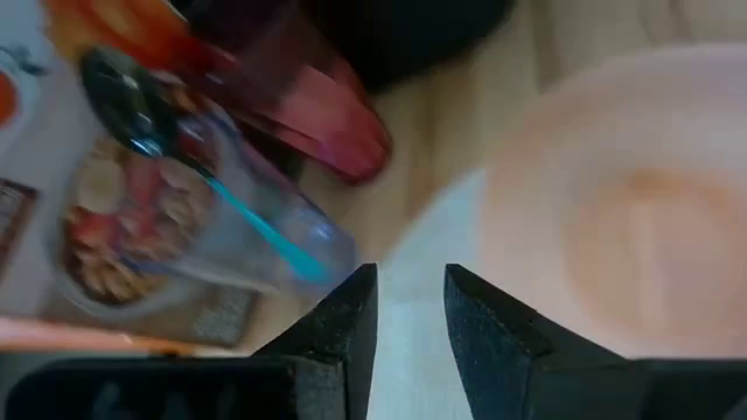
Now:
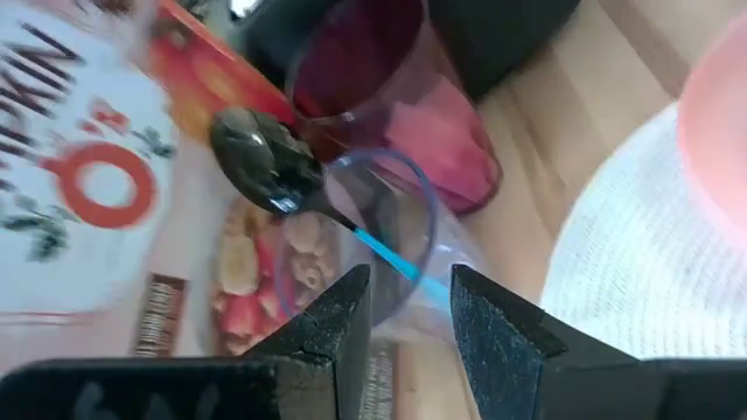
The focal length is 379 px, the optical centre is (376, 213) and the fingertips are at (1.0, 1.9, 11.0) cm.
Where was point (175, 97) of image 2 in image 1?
[56, 19]
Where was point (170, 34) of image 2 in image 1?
out of view
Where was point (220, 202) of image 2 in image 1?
[88, 128]
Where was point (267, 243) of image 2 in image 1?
[138, 172]
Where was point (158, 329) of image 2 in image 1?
[0, 227]
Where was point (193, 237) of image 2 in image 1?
[54, 154]
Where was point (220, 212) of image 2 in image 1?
[87, 137]
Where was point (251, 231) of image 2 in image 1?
[122, 159]
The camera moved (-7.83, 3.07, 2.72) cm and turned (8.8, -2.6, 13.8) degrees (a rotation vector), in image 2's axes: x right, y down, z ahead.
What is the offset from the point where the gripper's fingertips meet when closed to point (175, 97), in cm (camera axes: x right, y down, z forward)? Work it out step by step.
In image 1: (56, 19)
Lens distortion: small
With the camera's turn undone = (56, 19) rotated by (-8.8, 2.6, -13.8) degrees = (71, 164)
Parallax in x = 71 - 175 = -104 px
Pixels from centre = 71 - 376 = -305 px
Depth = (focal length × move right - pixels from centre × move ahead) / parallax = (379 × (-7.83) - (-305) × 2.72) / (-104) = (-2967.57 - (-829.6)) / (-104) = -2137.97 / (-104) = 20.6 cm
Right of the camera = (x - centre x) × depth / focal length = (175 - 376) × 20.6 / 379 = -10.9 cm
Down from the camera = (y - centre y) × depth / focal length = (97 - 213) × 20.6 / 379 = -6.3 cm
From the fingertips = (right, down, depth) - fingertips = (-10.9, -6.3, 20.6) - (1.0, 1.9, 11.0) = (-11.9, -8.2, 9.6) cm
Between the fingers? no
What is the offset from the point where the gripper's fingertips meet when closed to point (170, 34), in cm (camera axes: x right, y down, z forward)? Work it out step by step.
In image 1: out of view, so can't triangulate
Estimated depth ≈ 20.5 cm
Right of the camera ≈ -11.3 cm
Down from the camera ≈ -9.8 cm
From the fingertips = (right, down, depth) - fingertips = (-11.3, -9.8, 20.5) - (1.0, 1.9, 11.0) = (-12.3, -11.7, 9.5) cm
Between the fingers? no
